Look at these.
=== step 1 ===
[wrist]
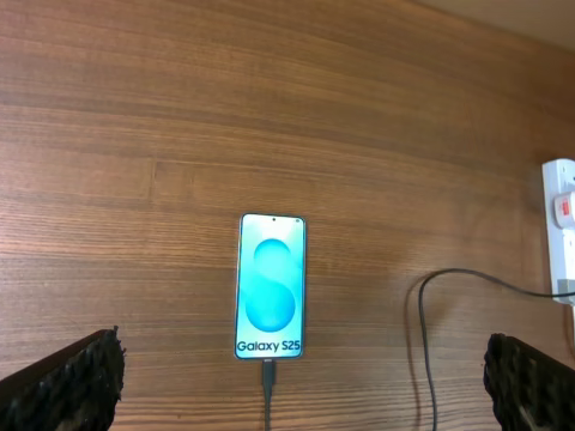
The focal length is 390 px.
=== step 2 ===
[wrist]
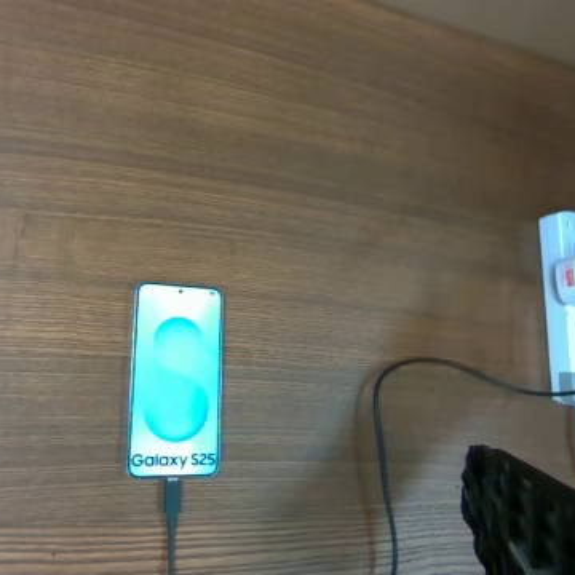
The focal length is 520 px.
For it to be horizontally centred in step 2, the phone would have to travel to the right.
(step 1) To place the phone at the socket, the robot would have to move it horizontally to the right in the image.
